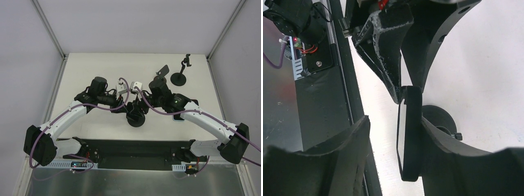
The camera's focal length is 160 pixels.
**Question:** the depth at the surface at 476,113? I need it in m. Format: JSON
**Answer:** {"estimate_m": 0.337}

**Question:** Tell me the distance between the camera and the phone at 410,134. I need it in m. Format: JSON
**Answer:** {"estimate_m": 0.120}

**Question:** Taking depth into account, what's the distance between the surface at 295,115 and the phone at 410,134? I need it in m. Format: JSON
**Answer:** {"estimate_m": 0.383}

